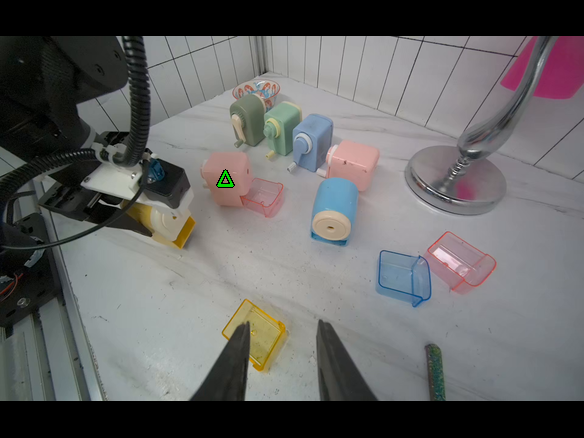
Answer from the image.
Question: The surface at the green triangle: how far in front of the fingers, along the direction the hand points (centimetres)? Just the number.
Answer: 24.6

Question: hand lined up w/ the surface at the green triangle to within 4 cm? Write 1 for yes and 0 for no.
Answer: 0

